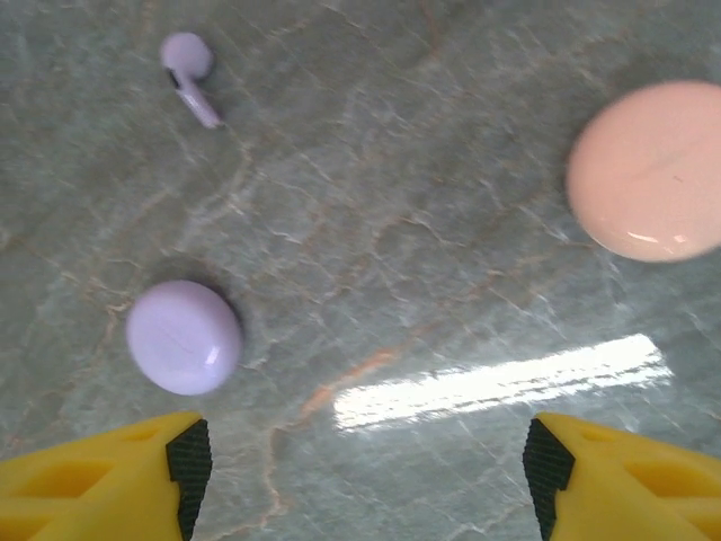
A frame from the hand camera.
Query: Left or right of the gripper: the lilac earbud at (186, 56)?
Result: Left.
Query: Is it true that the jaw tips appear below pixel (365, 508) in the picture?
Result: No.
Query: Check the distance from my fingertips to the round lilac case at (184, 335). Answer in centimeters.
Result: Around 10.8 centimeters.
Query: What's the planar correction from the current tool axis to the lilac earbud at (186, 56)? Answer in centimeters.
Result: Left: 6.3 centimeters, up: 7.2 centimeters.
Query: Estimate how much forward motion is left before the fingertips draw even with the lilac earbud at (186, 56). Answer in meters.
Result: Around 0.102 meters.
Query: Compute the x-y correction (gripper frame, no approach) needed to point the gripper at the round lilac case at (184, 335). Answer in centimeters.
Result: Left: 7.2 centimeters, down: 2.8 centimeters.
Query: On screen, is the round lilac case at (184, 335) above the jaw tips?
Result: Yes.
